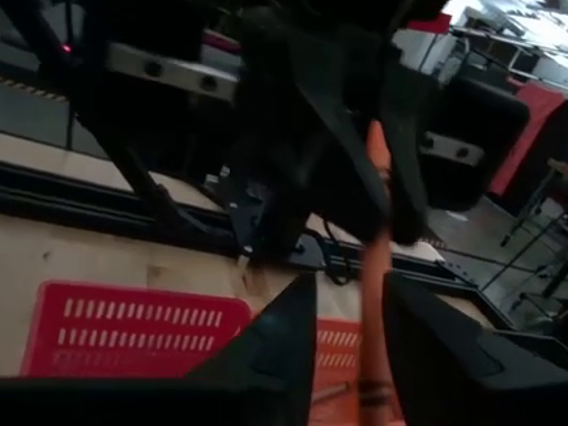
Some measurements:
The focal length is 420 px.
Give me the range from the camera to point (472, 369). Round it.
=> 6 centimetres.
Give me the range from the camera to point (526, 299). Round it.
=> 295 centimetres.
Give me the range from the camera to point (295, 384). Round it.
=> 7 centimetres.
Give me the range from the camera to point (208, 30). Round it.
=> 18 centimetres.
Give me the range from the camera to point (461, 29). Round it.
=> 498 centimetres.
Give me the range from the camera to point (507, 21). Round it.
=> 481 centimetres.
